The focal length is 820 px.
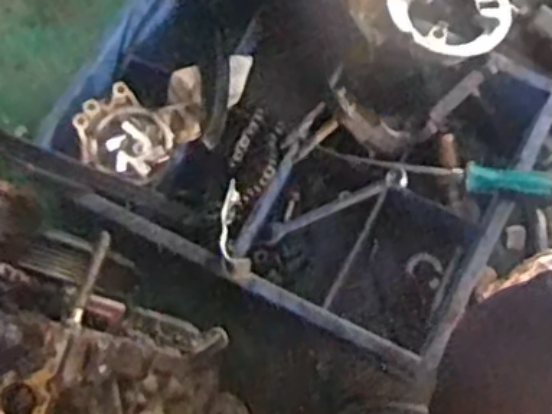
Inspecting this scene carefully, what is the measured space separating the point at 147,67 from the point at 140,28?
0.040 meters

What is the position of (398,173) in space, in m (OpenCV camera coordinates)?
(0.119, -0.032, 0.789)

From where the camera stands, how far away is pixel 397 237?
828mm

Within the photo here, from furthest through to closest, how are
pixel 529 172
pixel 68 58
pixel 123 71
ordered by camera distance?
pixel 68 58 > pixel 123 71 > pixel 529 172

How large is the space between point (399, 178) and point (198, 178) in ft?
0.659

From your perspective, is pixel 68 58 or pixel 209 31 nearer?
pixel 209 31

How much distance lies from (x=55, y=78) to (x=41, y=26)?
0.201 feet

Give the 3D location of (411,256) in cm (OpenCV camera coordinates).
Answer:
(13.8, 5.0, 82.7)

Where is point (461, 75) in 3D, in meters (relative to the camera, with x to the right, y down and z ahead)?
(0.180, -0.127, 0.783)

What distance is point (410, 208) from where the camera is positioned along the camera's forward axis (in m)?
0.823

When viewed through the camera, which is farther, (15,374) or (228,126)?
(228,126)

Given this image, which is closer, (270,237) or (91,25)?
(270,237)

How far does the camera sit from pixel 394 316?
0.826 m

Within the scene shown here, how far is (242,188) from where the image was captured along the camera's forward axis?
2.627 ft

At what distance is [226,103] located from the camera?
80.2 centimetres

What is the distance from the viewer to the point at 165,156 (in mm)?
811

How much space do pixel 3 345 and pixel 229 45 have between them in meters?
0.598

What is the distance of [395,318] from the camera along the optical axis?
826 millimetres

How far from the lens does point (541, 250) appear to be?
32.45 inches

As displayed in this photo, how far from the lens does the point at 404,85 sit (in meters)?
0.788

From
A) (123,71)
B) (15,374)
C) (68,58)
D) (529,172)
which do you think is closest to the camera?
(15,374)

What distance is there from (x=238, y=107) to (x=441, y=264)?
25.7 centimetres

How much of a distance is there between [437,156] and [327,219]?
0.421 feet
